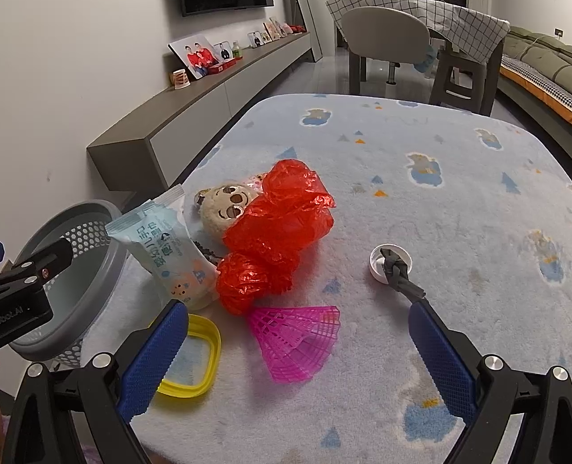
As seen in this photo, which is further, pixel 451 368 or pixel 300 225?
pixel 300 225

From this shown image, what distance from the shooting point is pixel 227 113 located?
3.694 feet

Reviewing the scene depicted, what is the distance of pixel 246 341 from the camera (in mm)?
212

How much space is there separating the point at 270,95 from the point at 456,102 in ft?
4.363

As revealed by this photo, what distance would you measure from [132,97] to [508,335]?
1.292 meters

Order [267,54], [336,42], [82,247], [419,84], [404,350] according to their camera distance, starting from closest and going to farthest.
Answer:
1. [404,350]
2. [82,247]
3. [267,54]
4. [419,84]
5. [336,42]

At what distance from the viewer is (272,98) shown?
23.30 inches

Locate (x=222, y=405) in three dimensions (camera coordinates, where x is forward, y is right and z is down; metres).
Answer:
(0.174, -0.050, 0.131)

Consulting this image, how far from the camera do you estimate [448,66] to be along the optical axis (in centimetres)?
113.1

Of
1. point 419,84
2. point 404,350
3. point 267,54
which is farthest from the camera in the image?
point 419,84

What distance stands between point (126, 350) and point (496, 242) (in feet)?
1.120

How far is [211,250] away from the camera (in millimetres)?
285

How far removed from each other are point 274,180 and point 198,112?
85.3cm

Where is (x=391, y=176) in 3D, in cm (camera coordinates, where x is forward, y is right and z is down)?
(34.3, 14.0, -7.4)

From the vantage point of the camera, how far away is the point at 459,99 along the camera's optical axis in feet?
3.942

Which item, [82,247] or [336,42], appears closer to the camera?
[82,247]

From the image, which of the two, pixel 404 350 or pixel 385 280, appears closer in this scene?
pixel 404 350

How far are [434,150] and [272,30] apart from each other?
223.8 cm

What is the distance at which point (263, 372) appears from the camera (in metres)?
0.192

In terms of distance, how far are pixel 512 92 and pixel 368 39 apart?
1.737 m

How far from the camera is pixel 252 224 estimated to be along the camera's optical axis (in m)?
0.215

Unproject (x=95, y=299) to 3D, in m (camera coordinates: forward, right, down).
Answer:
(0.234, -0.205, 0.071)

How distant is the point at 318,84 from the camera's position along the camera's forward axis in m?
2.074
